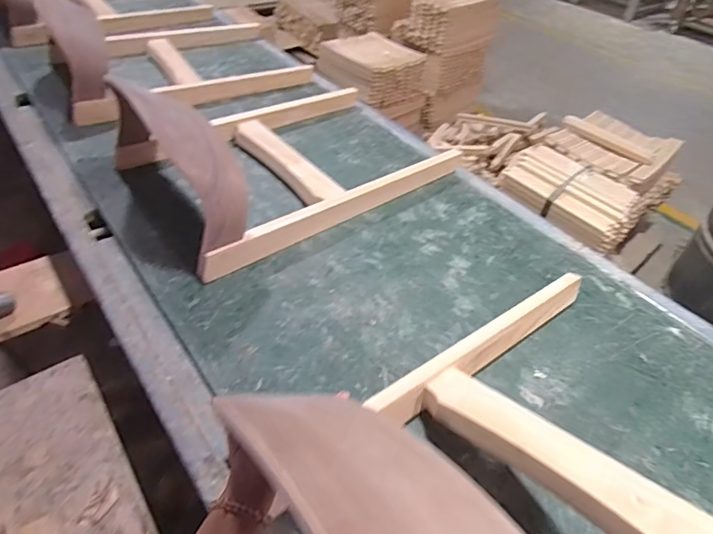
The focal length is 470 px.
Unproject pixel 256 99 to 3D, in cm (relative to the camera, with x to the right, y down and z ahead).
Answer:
(-32.0, -54.7, 155.9)

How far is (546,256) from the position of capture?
3.360 feet

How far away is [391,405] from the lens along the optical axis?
0.701 meters

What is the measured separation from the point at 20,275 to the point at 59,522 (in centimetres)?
61.7

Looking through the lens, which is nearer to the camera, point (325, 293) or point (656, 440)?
point (656, 440)

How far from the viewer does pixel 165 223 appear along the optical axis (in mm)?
1073

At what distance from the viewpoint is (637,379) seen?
2.602ft

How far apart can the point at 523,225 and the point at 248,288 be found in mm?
654

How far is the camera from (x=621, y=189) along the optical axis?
147.9cm

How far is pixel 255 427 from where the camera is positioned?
395mm

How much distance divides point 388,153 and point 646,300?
2.462 ft

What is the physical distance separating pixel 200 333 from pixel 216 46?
132.1 centimetres

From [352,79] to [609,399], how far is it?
187.4 centimetres

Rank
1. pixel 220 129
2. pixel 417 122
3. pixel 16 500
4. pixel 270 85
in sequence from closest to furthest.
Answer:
1. pixel 16 500
2. pixel 220 129
3. pixel 270 85
4. pixel 417 122

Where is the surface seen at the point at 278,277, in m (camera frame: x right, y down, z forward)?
(-0.153, 0.022, 0.956)

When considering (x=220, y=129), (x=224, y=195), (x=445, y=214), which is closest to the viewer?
(x=224, y=195)

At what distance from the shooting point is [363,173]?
4.128 feet

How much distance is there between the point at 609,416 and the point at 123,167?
1197mm

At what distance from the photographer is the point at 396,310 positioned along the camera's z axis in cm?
90.2

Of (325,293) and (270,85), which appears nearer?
(325,293)

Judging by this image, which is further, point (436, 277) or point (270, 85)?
point (270, 85)

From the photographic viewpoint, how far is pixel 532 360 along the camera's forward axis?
821 mm

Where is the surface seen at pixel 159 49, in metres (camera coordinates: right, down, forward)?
(-0.662, -0.740, 1.657)
